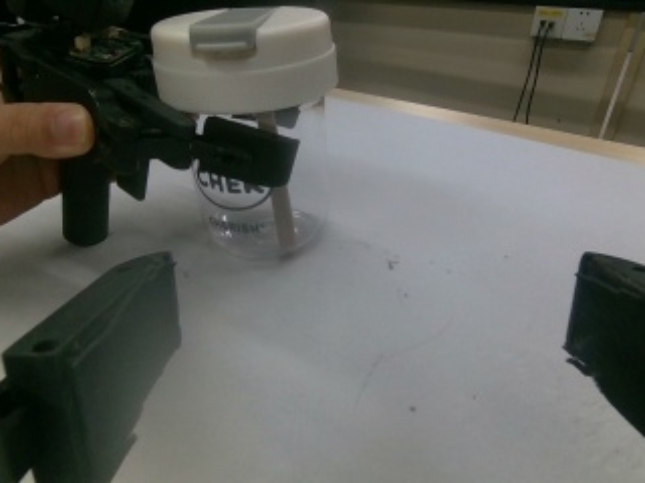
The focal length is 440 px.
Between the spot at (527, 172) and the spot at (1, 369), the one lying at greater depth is the spot at (527, 172).
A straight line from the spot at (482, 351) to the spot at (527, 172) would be 19.0 cm long.
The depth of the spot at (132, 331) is 7.2 cm.
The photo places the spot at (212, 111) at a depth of 17.7 cm.
